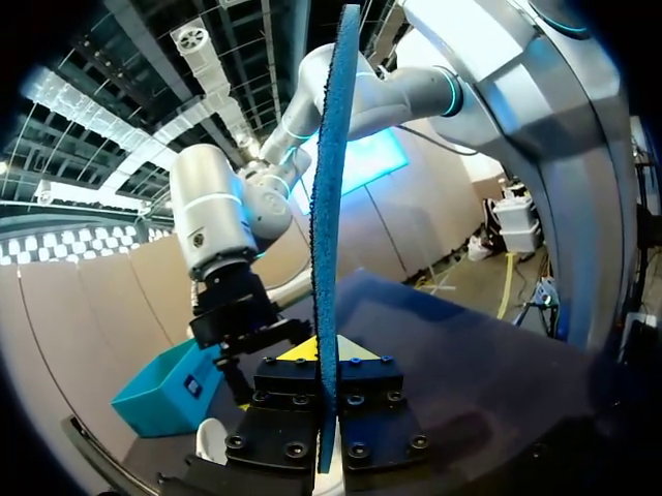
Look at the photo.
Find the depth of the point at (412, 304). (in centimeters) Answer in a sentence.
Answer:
It's 50 centimeters away.
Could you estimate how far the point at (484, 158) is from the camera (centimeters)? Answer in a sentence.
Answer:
I'd say 202 centimeters.
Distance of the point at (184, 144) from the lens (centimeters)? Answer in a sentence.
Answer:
Its depth is about 392 centimeters.
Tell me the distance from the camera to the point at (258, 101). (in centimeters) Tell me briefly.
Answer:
430 centimeters, roughly.
